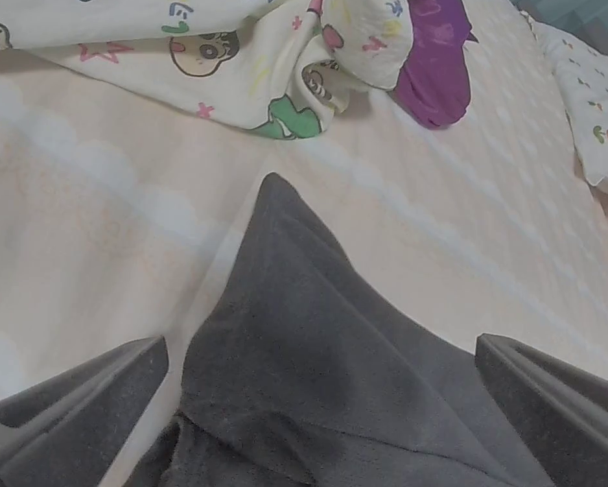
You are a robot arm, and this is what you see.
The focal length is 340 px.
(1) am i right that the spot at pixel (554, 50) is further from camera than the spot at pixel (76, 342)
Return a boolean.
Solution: true
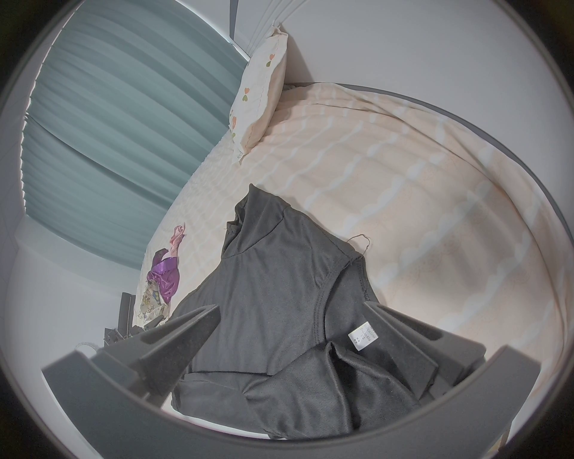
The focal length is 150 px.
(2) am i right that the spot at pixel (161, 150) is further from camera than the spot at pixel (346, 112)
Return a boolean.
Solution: true
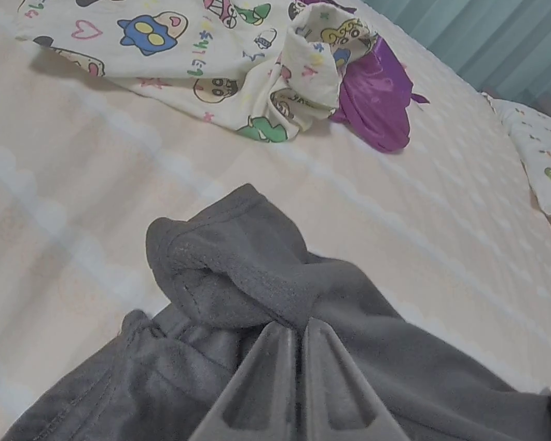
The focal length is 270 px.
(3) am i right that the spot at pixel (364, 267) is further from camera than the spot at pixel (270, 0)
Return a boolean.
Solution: false
